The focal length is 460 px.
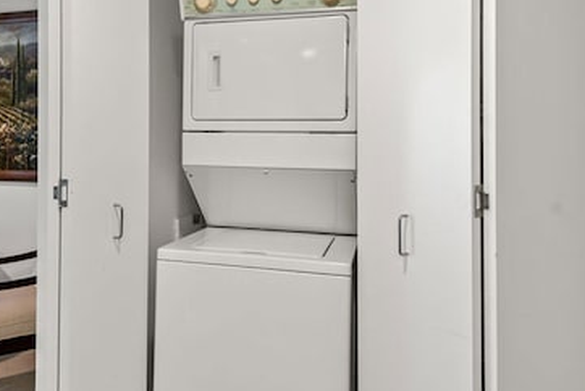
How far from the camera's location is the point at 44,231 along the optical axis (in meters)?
1.73

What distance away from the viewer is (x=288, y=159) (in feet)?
5.84

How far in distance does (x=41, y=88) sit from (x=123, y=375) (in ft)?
3.54

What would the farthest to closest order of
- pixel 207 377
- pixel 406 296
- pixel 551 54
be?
pixel 207 377 > pixel 406 296 > pixel 551 54

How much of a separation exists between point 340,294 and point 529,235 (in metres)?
0.62

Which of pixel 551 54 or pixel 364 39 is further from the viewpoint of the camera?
pixel 364 39

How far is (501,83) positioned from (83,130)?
3.85 feet

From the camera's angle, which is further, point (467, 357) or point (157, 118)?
point (157, 118)

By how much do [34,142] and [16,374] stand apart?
1408 mm

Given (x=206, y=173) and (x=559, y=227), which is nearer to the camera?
(x=559, y=227)

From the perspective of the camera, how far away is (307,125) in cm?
174

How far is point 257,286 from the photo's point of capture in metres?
1.65

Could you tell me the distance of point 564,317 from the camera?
1.27 metres

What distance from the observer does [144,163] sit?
5.58ft

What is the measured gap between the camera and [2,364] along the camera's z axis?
2770mm

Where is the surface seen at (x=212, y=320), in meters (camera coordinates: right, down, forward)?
(-0.30, 0.45, 1.69)

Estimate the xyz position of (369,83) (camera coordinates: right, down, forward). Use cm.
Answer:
(24, -36, 144)

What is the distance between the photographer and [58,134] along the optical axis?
131 cm

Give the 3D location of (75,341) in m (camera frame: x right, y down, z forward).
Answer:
(-0.65, 0.43, 1.37)

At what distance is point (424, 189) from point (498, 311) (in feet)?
1.16

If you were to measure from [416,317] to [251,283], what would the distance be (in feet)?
1.87

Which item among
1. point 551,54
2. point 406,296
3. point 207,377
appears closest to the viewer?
point 551,54

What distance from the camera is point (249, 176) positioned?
6.52 feet
